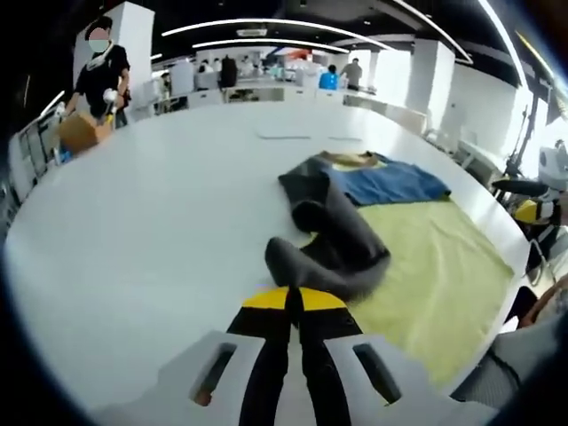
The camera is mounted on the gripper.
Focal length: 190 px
What's the depth to pixel <403, 137>? Answer in a sentence.

The camera sees pixel <403, 137> at a depth of 24.4 inches.

Need the camera-distance difference: pixel <342, 134> minus pixel <240, 185>. Answer in a sentence.

The depth gap between pixel <240, 185> and the farther pixel <342, 134> is 9.1 inches.

Compute the depth of pixel <399, 190> in camera coordinates. Answer in a sentence.

The camera depth at pixel <399, 190> is 11.8 inches.

Checking: how far is pixel <297, 178> from my camera right now? Answer in a sentence.

The distance between the lens and pixel <297, 178> is 11.3 inches.

Measure how far pixel <399, 190> and pixel <342, 134> are from each other. Answer in a sentence.

Measured in 3D, the distance from pixel <399, 190> to pixel <342, 134> is 11.7 inches.

